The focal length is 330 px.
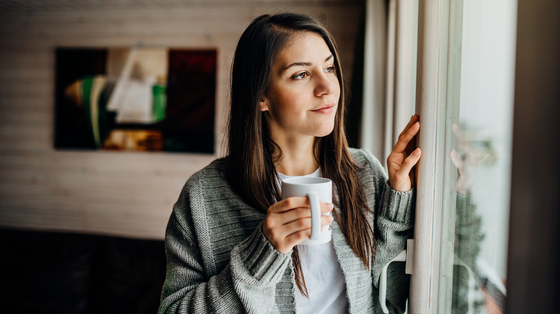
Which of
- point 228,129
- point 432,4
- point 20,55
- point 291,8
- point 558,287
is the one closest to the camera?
point 558,287

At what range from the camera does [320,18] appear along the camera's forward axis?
9.43 ft

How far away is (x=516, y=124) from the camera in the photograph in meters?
0.37

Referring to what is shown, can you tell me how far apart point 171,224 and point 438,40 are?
82 centimetres

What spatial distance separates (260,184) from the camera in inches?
36.2

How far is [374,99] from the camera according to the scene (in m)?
1.95

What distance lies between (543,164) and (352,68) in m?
2.49

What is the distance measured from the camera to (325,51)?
90 cm

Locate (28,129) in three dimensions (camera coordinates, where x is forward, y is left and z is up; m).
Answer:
(3.29, 2.50, 0.28)

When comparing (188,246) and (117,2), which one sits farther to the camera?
(117,2)

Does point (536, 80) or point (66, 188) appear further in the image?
point (66, 188)

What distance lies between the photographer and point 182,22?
3.01 m

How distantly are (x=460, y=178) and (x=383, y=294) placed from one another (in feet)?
1.29

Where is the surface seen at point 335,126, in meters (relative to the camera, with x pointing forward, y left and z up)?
(1.02, -0.17, 0.09)

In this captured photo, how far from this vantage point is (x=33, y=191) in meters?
3.33

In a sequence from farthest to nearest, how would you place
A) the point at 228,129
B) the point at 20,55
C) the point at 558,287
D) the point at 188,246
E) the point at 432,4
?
1. the point at 20,55
2. the point at 228,129
3. the point at 188,246
4. the point at 432,4
5. the point at 558,287

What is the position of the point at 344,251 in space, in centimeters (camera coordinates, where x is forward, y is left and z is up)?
(86, -17, -25)

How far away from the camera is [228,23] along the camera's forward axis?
2.95m

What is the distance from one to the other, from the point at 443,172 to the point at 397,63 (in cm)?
110

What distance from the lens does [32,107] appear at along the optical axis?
3.27m

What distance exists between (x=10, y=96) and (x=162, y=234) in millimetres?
2074

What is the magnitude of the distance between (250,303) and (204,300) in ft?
0.39

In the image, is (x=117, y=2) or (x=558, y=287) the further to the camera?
(x=117, y=2)
